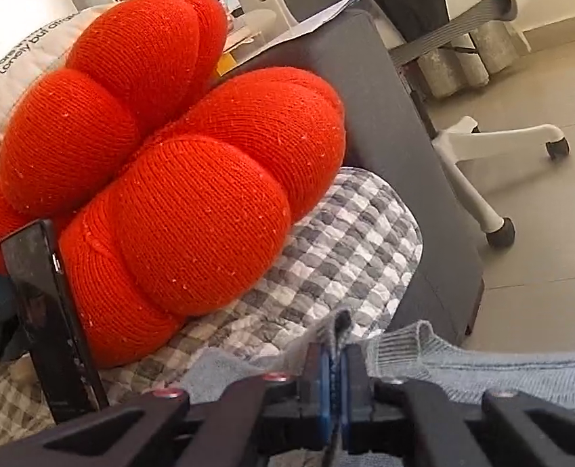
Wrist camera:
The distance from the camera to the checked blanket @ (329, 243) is 45 centimeters.
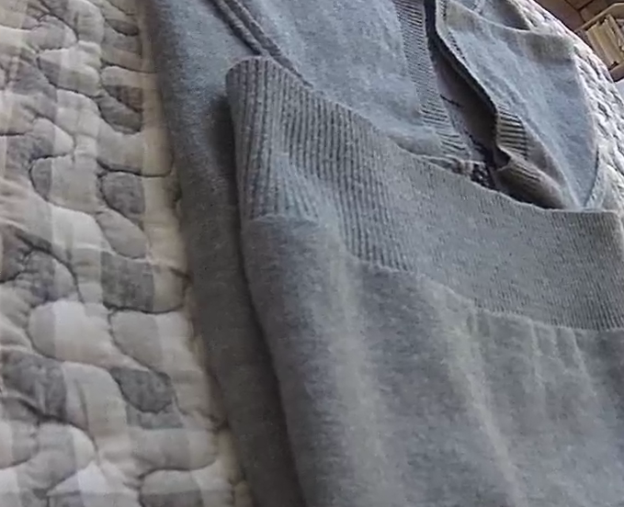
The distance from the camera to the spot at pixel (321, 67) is 27 centimeters.
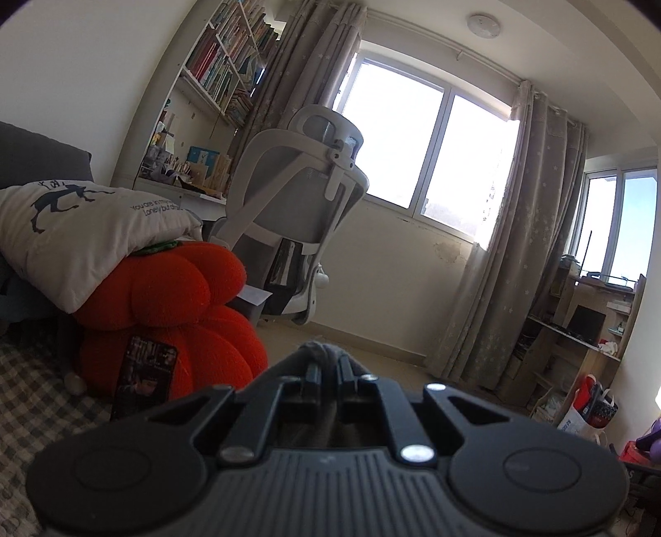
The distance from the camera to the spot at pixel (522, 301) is 204 centimeters.
